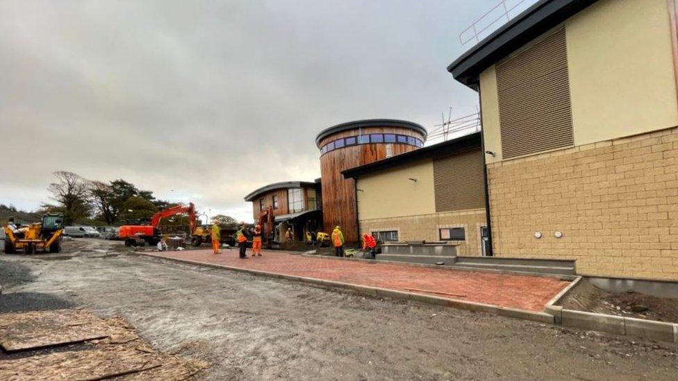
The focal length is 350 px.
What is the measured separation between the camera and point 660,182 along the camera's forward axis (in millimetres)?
8695

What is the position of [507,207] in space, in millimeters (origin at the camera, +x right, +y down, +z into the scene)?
(5707, 588, 12008)

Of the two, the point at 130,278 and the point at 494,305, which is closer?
the point at 494,305

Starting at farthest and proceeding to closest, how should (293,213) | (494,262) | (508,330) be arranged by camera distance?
(293,213) > (494,262) > (508,330)

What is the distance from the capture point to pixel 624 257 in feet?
30.4

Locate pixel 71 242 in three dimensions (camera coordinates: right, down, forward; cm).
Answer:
(-2720, 529, 3600)

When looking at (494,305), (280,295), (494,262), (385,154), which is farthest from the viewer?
(385,154)

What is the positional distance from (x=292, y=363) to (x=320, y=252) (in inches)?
695

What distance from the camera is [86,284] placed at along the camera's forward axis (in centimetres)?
1069

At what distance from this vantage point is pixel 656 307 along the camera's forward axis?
7422 millimetres

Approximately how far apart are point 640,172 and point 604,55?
3.36 metres

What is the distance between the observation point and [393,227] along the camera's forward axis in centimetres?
1931

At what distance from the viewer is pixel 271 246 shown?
25219mm

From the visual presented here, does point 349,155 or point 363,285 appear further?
point 349,155

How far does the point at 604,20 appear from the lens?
9.84 metres

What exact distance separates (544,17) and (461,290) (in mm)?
8691

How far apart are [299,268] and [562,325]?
345 inches

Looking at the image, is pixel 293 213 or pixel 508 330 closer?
pixel 508 330

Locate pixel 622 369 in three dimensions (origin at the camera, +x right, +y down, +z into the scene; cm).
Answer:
(344, 217, 430)

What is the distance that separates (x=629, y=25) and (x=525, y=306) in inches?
323

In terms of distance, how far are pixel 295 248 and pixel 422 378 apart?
21034 mm

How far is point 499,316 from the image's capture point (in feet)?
21.2

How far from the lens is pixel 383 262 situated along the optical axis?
1428 centimetres
